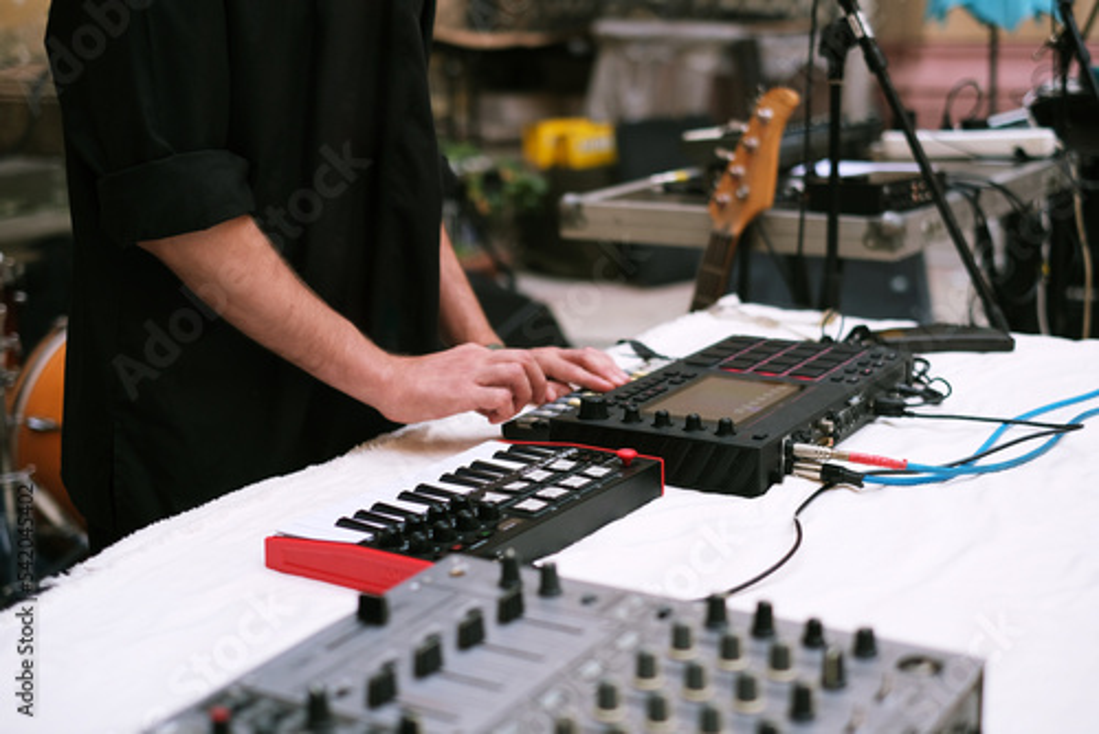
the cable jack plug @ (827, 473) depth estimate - 159.4 centimeters
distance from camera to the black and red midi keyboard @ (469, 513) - 140.8 centimeters
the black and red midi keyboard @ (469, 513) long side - 31.0 centimeters
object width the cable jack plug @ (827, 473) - 1.5 centimeters
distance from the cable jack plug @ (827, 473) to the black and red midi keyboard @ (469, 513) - 34.9 centimeters
